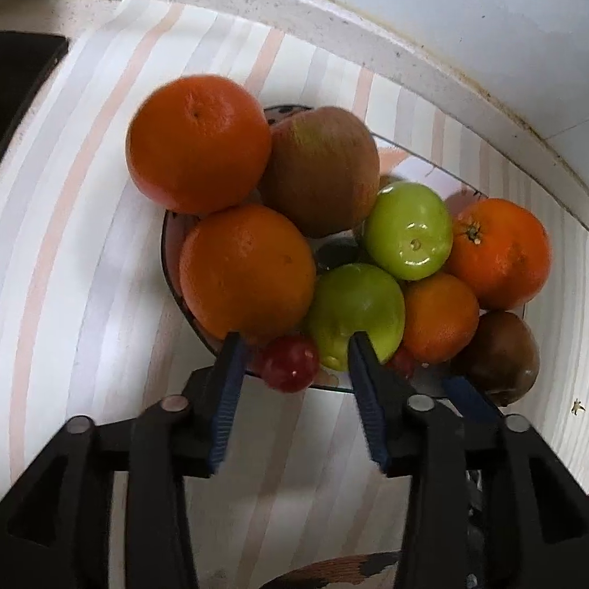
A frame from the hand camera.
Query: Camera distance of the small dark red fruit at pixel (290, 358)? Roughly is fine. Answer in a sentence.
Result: Looking through the camera, the small dark red fruit at pixel (290, 358) is about 5 inches away.
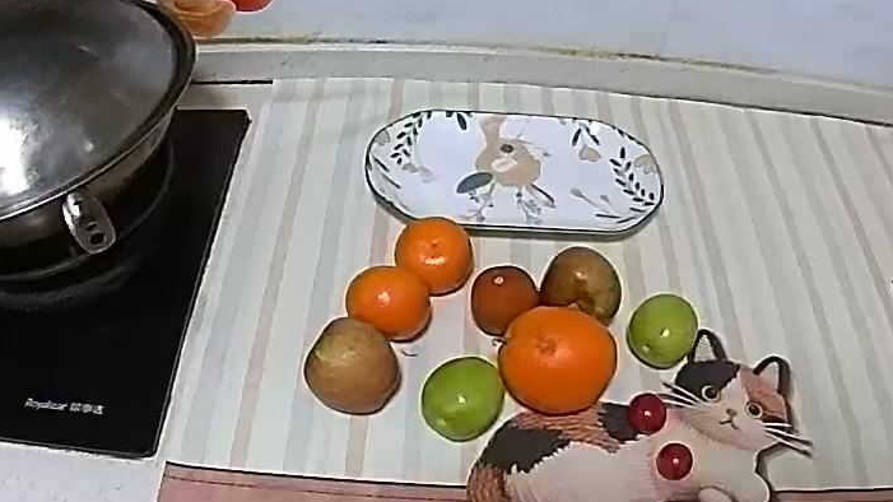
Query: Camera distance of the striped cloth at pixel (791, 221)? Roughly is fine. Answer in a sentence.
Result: Looking through the camera, the striped cloth at pixel (791, 221) is about 27 inches away.
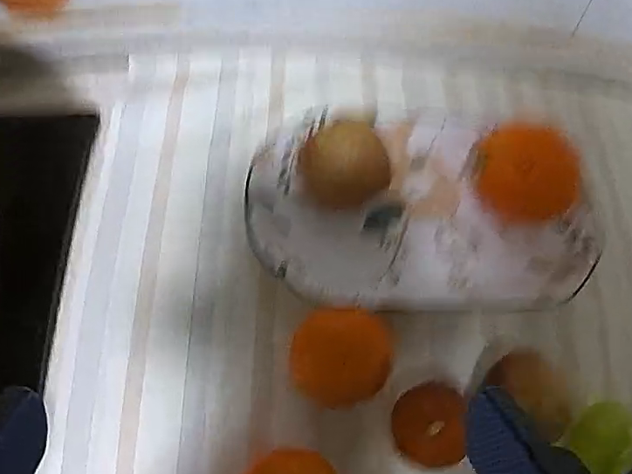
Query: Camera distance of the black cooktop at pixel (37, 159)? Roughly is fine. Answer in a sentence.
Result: Looking through the camera, the black cooktop at pixel (37, 159) is about 16 inches away.
